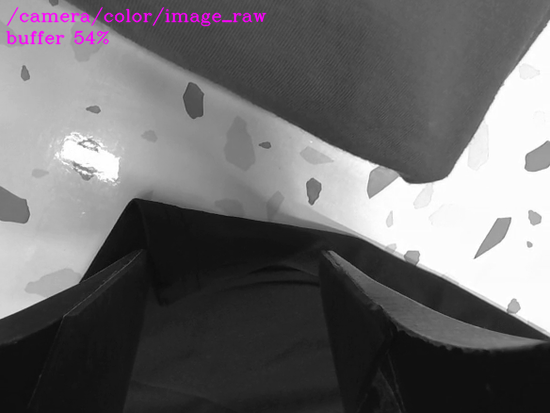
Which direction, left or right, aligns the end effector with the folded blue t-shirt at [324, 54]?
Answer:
right
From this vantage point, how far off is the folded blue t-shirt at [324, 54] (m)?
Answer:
0.082
